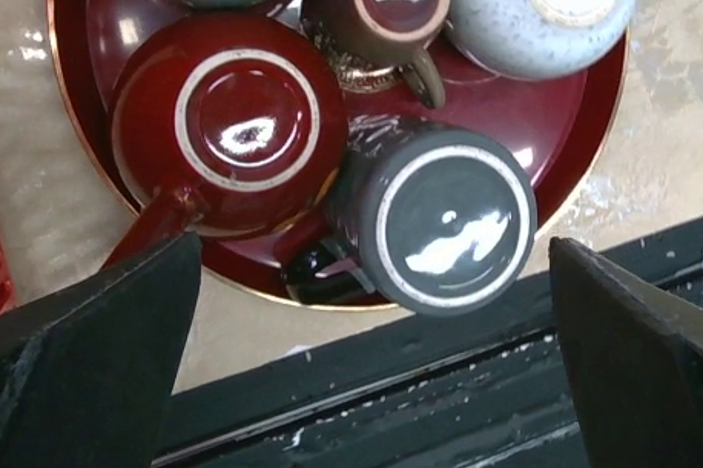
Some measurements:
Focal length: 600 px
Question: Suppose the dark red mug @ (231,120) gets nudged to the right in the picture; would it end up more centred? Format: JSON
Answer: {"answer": "yes"}

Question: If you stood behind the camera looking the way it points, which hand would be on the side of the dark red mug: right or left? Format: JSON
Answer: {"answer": "left"}

